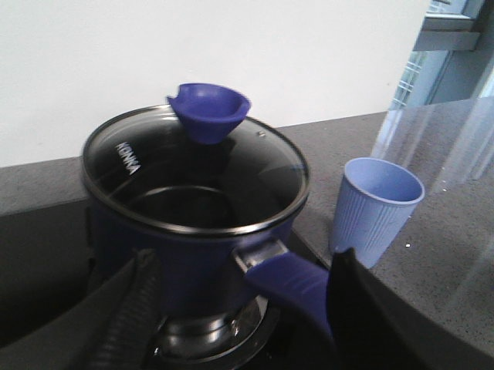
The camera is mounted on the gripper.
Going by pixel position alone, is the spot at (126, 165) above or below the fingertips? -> Above.
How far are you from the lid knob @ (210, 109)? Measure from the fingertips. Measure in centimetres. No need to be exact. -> 18 centimetres.
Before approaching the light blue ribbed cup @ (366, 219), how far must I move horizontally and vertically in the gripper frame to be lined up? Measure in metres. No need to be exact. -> 0.12 metres right, 0.10 metres down.
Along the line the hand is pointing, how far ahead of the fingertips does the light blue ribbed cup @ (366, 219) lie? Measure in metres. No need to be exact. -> 0.23 metres.
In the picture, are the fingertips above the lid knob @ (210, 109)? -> No.
